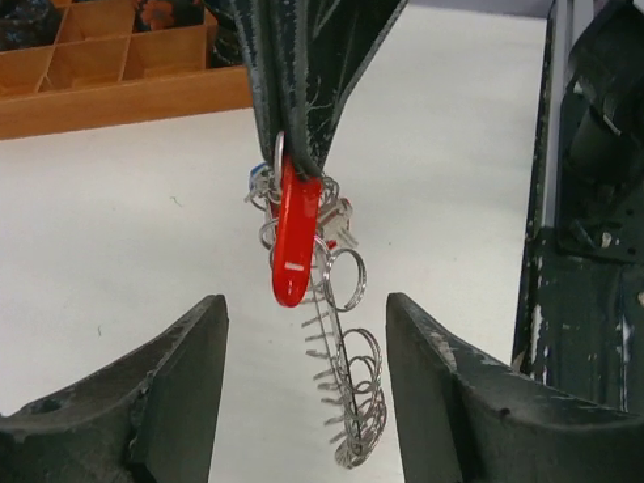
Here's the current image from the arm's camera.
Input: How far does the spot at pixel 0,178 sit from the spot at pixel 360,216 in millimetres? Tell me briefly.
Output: Estimated: 364 mm.
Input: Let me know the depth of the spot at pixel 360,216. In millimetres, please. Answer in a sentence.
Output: It's roughly 450 mm from the lens.
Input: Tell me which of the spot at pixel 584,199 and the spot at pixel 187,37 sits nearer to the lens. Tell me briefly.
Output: The spot at pixel 584,199, by the look of it.
